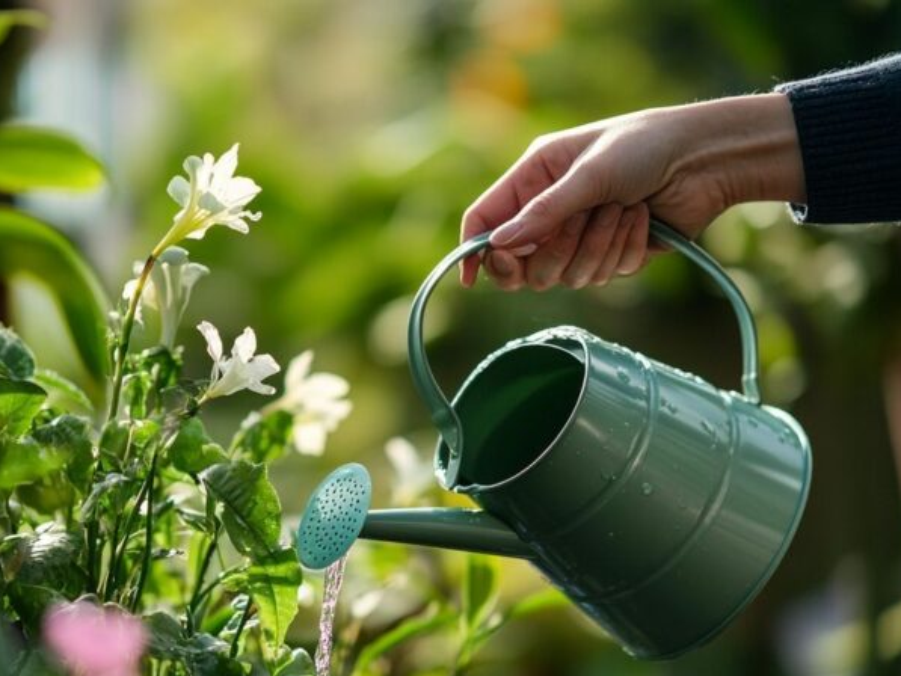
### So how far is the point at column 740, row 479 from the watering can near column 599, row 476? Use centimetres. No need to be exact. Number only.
9

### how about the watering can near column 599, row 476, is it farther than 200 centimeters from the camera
No.

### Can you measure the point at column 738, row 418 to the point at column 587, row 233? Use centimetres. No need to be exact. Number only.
16

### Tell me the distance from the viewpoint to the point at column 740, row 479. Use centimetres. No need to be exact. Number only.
116

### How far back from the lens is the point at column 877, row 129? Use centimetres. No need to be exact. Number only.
125

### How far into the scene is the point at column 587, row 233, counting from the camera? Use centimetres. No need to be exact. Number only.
127

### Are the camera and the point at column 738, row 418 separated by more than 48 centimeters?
Yes.

